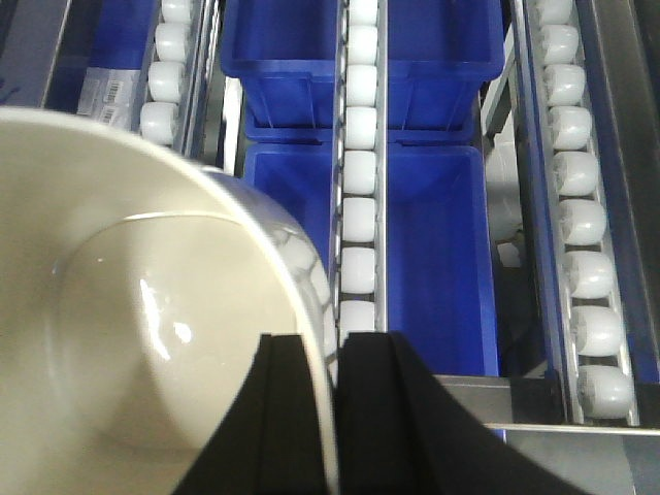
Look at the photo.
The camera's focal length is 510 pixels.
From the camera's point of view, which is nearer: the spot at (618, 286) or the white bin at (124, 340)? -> The white bin at (124, 340), by the look of it.
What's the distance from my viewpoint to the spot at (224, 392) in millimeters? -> It's about 174 mm away.
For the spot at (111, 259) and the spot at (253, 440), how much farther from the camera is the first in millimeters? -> Close to 99 mm.
